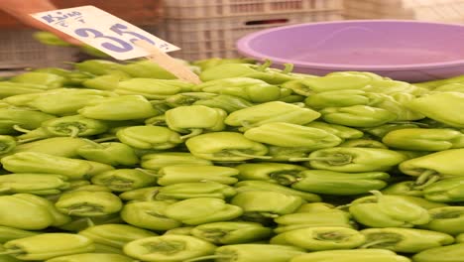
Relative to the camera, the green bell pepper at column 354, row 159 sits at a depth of 114.8cm.
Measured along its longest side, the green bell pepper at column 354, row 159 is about 11.5cm.
